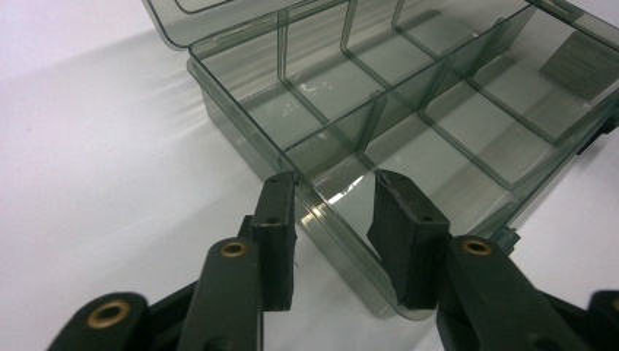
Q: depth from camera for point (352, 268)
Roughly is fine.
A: 13 cm.
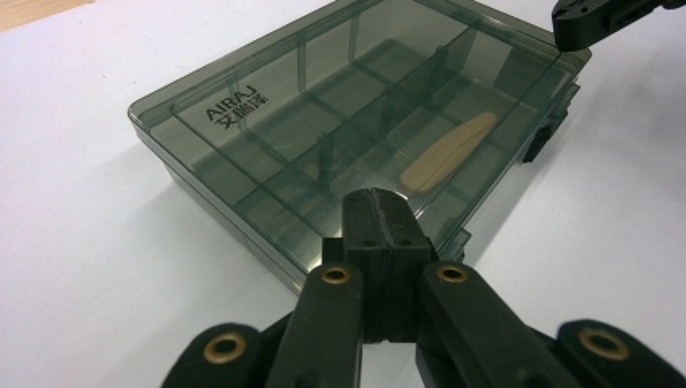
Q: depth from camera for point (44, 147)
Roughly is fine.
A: 19 cm.
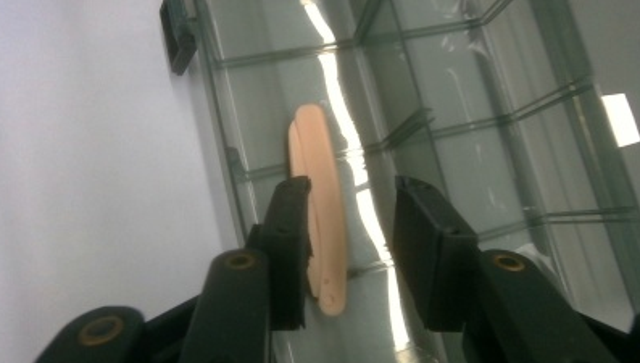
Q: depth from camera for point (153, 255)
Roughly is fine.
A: 14 cm.
